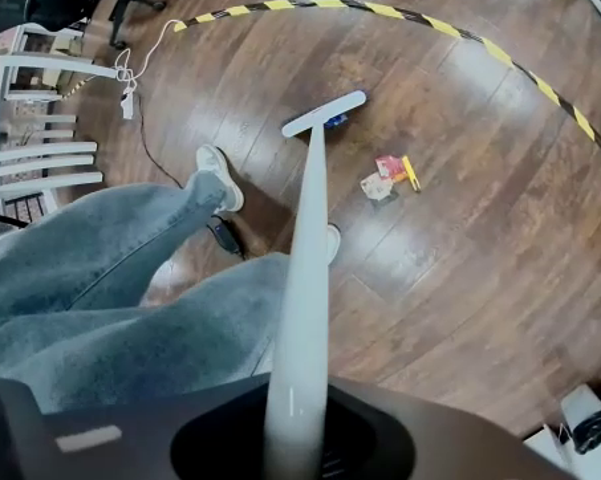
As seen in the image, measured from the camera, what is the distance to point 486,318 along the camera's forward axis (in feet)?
1.556

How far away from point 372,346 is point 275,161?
0.718 metres

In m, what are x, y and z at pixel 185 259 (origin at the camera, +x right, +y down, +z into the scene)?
(-0.545, 0.078, 0.870)

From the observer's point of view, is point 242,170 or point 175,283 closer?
point 242,170

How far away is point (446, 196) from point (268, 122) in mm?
565

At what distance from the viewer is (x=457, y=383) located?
534 mm

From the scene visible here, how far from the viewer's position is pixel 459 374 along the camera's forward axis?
0.527m

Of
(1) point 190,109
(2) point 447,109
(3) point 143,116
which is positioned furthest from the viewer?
(3) point 143,116

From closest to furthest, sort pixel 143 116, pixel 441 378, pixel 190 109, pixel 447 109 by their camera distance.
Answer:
1. pixel 447 109
2. pixel 441 378
3. pixel 190 109
4. pixel 143 116

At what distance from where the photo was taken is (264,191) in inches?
25.88

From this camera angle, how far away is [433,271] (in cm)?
52.1

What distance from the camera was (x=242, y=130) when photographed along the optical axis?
0.638 metres

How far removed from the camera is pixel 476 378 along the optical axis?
1.646 feet

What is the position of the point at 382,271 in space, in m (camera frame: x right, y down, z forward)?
(0.250, 0.090, 0.575)

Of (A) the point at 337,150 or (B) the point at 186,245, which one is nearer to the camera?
(A) the point at 337,150

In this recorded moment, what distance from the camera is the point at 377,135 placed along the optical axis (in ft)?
1.673

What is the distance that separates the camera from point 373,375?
654 millimetres

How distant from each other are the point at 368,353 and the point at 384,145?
694mm

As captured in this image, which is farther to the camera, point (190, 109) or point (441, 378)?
point (190, 109)

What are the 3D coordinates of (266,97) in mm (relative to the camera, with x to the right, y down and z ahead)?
(-109, -462, 588)

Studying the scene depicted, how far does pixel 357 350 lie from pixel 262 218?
0.597 meters

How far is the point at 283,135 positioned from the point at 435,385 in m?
1.061

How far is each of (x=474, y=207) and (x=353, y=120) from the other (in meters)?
0.409
